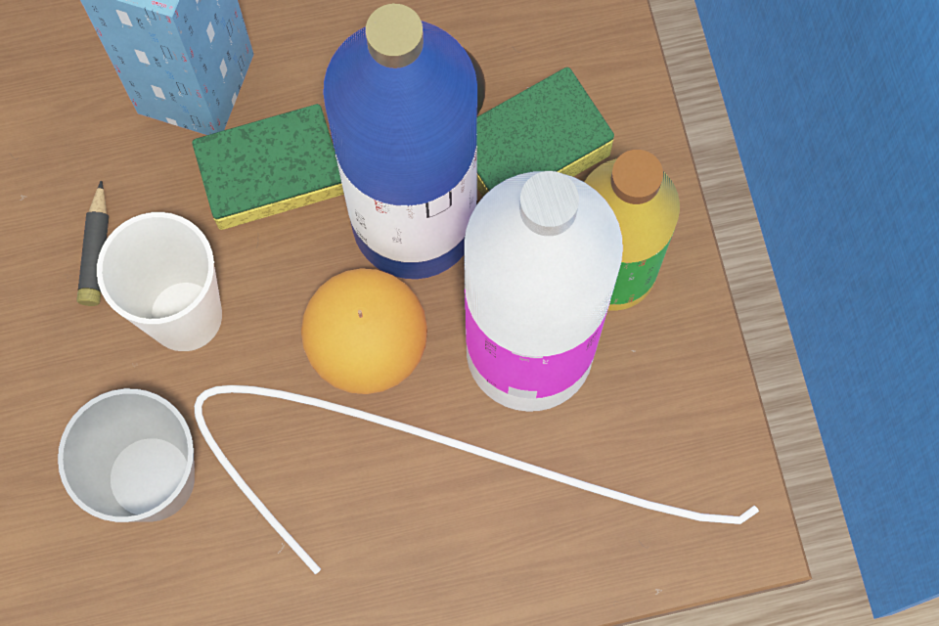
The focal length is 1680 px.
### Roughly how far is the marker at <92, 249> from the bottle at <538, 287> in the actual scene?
15.6 inches

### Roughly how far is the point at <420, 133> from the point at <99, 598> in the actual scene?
15.9 inches

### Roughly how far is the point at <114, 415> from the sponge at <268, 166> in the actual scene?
8.1 inches

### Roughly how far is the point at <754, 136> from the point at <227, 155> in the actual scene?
33.7 inches

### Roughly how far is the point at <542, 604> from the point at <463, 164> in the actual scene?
12.0 inches

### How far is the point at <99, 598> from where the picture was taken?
Estimated at 43.7 inches.

